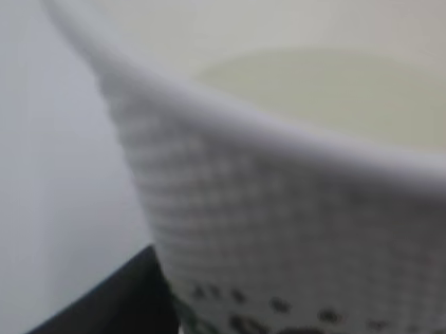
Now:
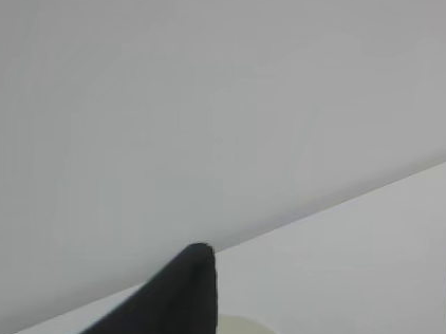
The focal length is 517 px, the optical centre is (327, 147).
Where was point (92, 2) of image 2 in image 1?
out of view
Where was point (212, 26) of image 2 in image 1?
out of view
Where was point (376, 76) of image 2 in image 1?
out of view
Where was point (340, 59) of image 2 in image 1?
out of view
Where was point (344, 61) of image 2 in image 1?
out of view
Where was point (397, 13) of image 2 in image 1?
out of view
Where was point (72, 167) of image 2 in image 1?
out of view
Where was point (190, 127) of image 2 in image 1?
out of view
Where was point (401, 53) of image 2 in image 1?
out of view
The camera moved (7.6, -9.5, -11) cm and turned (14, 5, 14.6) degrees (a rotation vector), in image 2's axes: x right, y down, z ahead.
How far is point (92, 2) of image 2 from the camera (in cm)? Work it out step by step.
Match in image 1: out of view, so can't triangulate
Estimated depth ≈ 35.8 cm
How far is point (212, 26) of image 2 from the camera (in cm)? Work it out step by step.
Match in image 1: out of view, so can't triangulate
Estimated depth ≈ 41.4 cm
